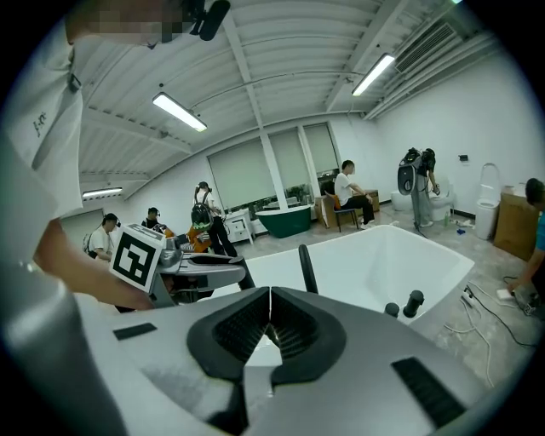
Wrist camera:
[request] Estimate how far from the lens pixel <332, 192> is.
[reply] Approximately 3.13 meters.
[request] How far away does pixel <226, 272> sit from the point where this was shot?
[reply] Approximately 0.18 meters.
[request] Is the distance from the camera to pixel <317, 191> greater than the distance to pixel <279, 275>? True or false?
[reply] True.
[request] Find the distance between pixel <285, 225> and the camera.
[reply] Approximately 2.65 meters.
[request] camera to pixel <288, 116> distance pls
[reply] Approximately 2.42 meters.
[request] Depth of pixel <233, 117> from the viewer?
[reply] Approximately 2.16 meters.
